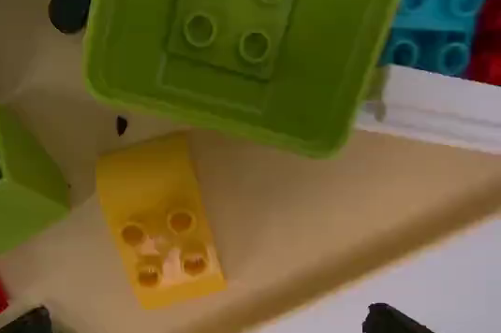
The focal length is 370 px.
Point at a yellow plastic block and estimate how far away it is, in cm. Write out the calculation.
Pixel: (163, 223)
Edges: (136, 144), (178, 300)
Span in pixels = sqrt((178 - 136)^2 + (300 - 144)^2) = 162 px
Physical span ≈ 5.8 cm
Distance = focal length * physical span / span in pixels = 370 * 5.8 / 162 = 13.2 cm
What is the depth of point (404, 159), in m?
0.143
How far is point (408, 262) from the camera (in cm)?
16.1
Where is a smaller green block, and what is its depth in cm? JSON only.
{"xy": [9, 176], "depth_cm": 10.1}
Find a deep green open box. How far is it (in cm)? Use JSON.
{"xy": [248, 50], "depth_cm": 10.5}
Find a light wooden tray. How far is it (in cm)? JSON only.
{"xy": [305, 219], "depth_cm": 14.7}
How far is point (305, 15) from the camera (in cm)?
9.9
